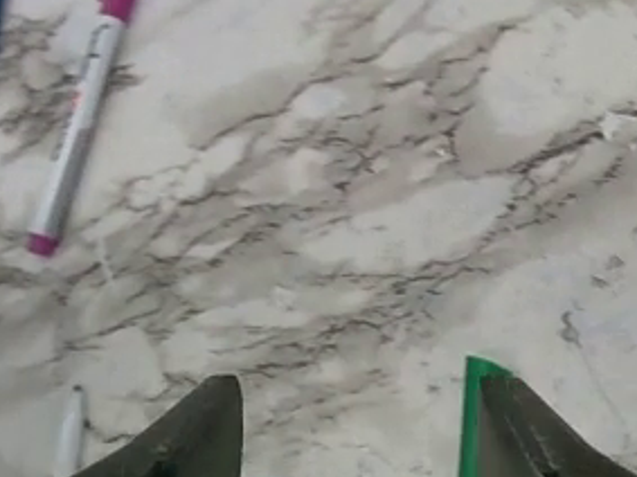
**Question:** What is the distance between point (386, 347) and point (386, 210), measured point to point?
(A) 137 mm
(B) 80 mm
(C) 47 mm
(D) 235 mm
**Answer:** (C) 47 mm

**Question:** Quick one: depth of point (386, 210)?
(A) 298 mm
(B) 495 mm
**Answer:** (A) 298 mm

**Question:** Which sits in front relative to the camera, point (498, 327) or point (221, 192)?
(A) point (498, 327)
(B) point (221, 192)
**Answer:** (A) point (498, 327)

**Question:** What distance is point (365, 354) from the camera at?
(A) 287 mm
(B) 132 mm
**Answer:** (A) 287 mm

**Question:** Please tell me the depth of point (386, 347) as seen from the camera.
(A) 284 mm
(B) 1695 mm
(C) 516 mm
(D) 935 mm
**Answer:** (A) 284 mm

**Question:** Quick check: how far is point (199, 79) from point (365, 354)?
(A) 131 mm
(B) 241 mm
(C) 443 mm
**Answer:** (A) 131 mm

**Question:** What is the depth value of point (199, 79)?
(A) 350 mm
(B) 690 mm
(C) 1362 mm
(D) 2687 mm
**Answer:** (A) 350 mm

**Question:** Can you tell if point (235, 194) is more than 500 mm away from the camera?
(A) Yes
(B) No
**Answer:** (B) No

